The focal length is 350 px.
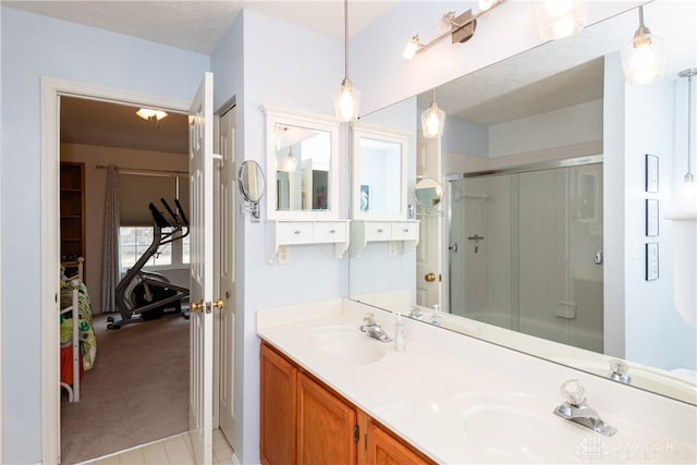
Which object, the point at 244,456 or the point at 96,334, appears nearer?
the point at 244,456

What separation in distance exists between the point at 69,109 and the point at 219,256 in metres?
2.74

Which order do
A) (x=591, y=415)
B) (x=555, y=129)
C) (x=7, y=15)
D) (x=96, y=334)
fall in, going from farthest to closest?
1. (x=96, y=334)
2. (x=7, y=15)
3. (x=555, y=129)
4. (x=591, y=415)

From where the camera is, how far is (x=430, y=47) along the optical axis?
1658 millimetres

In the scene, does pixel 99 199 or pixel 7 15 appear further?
pixel 99 199

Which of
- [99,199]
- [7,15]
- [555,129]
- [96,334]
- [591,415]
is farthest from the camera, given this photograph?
[99,199]

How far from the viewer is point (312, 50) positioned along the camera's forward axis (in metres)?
2.09

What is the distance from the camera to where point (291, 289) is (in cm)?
202

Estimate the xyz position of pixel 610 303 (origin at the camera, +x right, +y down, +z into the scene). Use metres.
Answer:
(0.83, 0.22, 1.11)

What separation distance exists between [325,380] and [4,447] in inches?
75.2

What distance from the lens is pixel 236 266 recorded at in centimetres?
203

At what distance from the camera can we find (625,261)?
1076mm

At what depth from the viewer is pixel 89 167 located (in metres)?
5.34

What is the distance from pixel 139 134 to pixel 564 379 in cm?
525

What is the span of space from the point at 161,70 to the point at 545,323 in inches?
99.6

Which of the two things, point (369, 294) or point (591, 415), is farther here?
point (369, 294)

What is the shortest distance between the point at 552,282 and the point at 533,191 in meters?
0.34

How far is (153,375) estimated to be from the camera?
323 centimetres

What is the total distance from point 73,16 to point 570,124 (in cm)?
252

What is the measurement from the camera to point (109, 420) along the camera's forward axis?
2473 mm

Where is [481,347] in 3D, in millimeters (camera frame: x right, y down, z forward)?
(522, 452, 1370)

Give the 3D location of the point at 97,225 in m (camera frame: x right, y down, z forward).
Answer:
(-3.89, -0.10, 5.42)

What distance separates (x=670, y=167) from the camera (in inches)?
37.4
